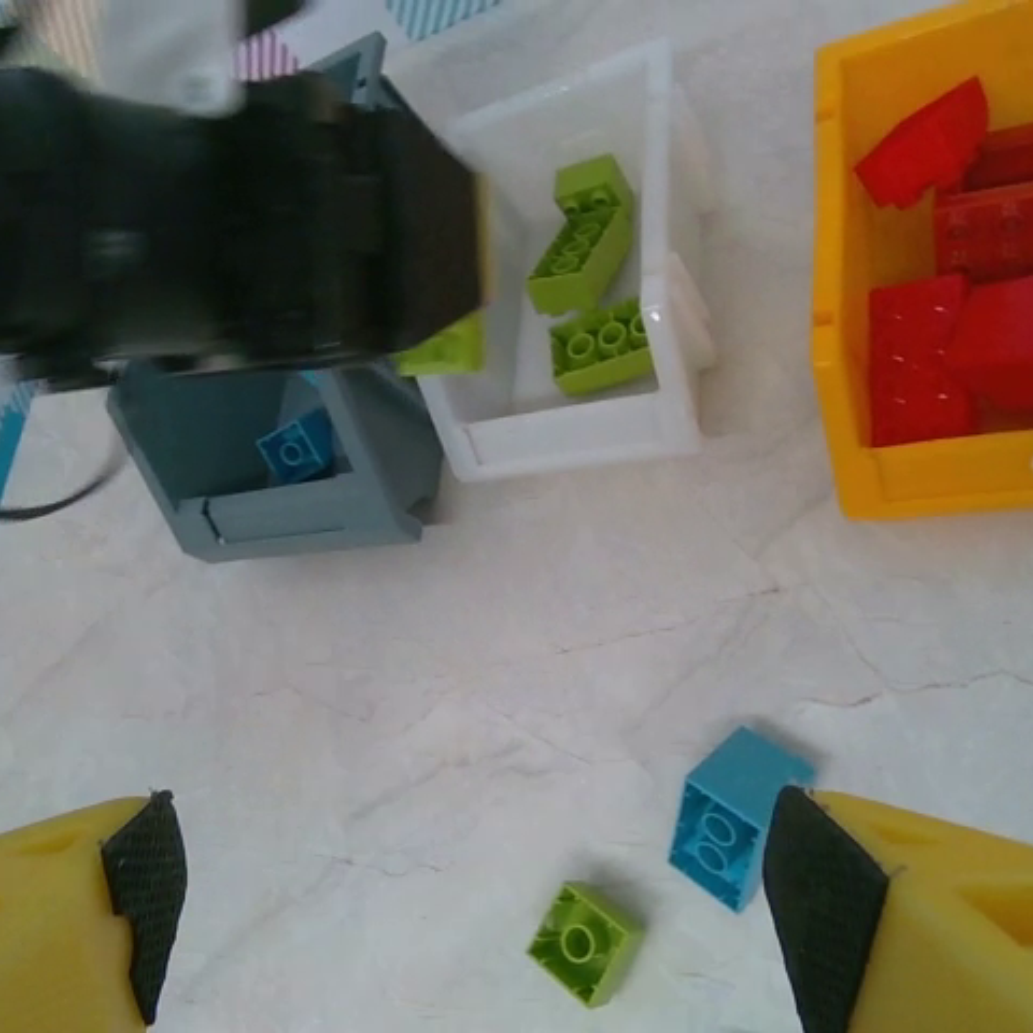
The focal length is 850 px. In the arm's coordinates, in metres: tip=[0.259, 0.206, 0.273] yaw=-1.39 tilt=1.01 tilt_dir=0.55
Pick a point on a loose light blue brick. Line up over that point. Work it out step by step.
Loose light blue brick: pixel (734, 814)
Spot straight below the gripper: (852, 893)
Offset right in the picture ≈ -0.027 m
Offset up in the picture ≈ 0.024 m
Picture right, in the arm's axes = (cos(yaw), sin(yaw)) = (cos(-1.39), sin(-1.39)) = (0.180, -0.984)
Picture up, in the arm's axes = (-sin(yaw), cos(yaw)) = (0.984, 0.180)
Move = offset right × picture right + offset up × picture up = -0.027 × (0.180, -0.984) + 0.024 × (0.984, 0.180) = (0.019, 0.031) m
Target = tip + move = (0.259, 0.206) + (0.019, 0.031) = (0.278, 0.237) m
Distance to move = √(0.019² + 0.031²) = 0.036 m
Lined up to begin with (within 0.02 m)? 0.036 ≥ 0.02, so no
